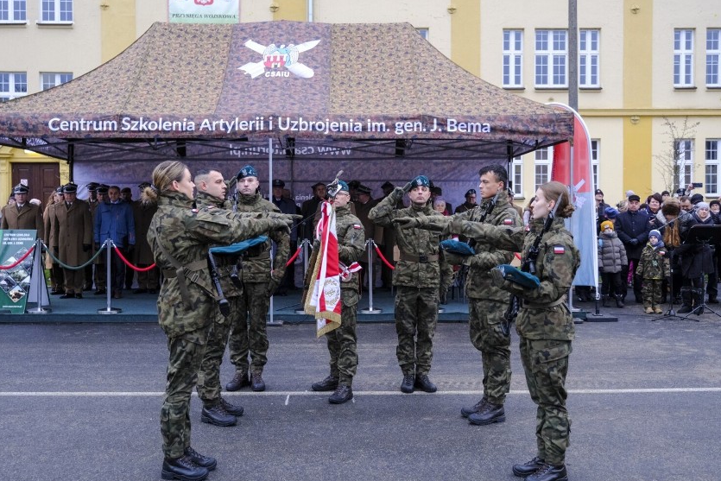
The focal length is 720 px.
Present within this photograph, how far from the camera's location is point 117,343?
999cm

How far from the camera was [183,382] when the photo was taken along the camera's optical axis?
16.3 ft

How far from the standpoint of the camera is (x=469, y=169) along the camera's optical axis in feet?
49.7

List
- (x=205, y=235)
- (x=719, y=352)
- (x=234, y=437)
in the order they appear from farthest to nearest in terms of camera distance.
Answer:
(x=719, y=352) → (x=234, y=437) → (x=205, y=235)

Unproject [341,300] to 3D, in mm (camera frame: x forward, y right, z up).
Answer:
(7085, -187, -594)

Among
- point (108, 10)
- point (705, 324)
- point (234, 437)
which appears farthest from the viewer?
point (108, 10)

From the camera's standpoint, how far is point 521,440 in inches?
228

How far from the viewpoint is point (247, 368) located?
7429mm

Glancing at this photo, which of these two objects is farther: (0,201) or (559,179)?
(0,201)

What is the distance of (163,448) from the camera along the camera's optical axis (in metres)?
4.97

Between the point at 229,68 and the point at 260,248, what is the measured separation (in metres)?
7.60

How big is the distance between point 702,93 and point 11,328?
25123 mm

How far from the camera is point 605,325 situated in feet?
38.6

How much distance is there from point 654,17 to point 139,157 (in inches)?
800

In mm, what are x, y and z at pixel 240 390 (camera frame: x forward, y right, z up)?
(7374, -1228, -1537)

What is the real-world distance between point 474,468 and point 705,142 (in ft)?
84.3

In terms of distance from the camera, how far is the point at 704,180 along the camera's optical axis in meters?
27.4

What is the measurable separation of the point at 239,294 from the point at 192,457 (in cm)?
206

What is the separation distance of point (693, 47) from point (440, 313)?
20566 mm

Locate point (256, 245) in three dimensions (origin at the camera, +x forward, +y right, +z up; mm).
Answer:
(5569, -807, -40)

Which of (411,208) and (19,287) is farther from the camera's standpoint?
(19,287)

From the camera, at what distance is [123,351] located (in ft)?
30.8

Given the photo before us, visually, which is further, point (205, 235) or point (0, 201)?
point (0, 201)
